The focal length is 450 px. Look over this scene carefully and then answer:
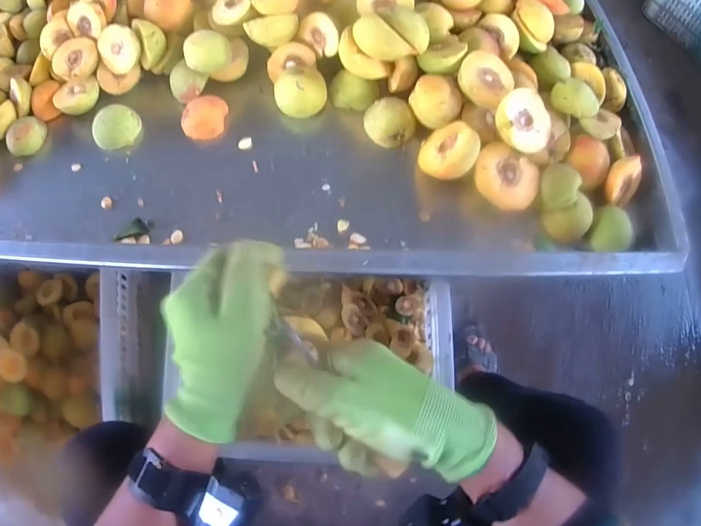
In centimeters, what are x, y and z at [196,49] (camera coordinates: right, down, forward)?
(-16.9, -24.5, 44.8)

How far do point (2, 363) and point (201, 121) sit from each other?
50.3 cm

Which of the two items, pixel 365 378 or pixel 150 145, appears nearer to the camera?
pixel 365 378

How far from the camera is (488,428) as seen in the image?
25.9cm

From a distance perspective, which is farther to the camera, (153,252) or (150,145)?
(150,145)

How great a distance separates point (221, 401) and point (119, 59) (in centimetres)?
43.5

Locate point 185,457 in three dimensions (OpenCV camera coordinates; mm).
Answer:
(-104, 132, 264)

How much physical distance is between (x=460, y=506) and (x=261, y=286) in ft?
0.681

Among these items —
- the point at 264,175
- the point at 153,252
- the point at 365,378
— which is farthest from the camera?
the point at 264,175

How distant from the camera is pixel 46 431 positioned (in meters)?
0.583

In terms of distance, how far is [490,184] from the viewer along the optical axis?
0.440 m

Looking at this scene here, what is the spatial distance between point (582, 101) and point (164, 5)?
526 millimetres

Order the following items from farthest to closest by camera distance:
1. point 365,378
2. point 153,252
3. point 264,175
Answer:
point 264,175 > point 153,252 > point 365,378

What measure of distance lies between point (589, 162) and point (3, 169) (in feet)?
2.420

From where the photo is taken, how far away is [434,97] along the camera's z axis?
451mm

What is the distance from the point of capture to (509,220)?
475 millimetres

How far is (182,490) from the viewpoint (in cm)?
25.5

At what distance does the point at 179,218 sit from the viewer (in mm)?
447

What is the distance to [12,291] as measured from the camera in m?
0.639

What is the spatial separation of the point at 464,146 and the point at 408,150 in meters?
0.074

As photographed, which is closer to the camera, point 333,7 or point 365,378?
point 365,378

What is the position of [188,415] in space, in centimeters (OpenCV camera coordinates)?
(-10.0, 10.0, 26.3)

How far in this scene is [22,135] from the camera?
1.425ft
